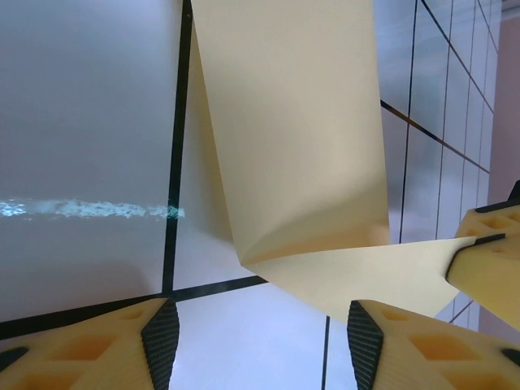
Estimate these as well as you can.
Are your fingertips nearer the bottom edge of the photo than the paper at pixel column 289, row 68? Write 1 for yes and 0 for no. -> 1.
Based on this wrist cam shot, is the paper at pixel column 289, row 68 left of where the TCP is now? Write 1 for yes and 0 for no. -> 0
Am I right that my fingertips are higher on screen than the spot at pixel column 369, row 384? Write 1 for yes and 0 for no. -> 1.
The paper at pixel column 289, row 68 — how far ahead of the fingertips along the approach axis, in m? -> 0.072 metres ahead.
